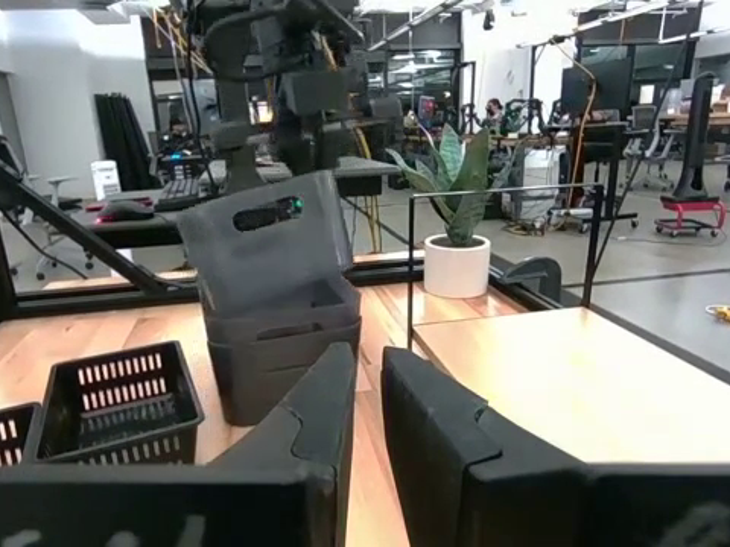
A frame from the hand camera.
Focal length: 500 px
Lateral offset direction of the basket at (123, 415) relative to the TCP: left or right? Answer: Left
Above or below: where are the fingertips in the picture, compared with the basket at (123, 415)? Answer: Above
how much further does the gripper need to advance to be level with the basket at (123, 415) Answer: 28 cm
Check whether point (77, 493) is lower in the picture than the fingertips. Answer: Yes
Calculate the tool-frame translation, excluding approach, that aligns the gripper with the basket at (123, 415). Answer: Left 19 cm, down 22 cm
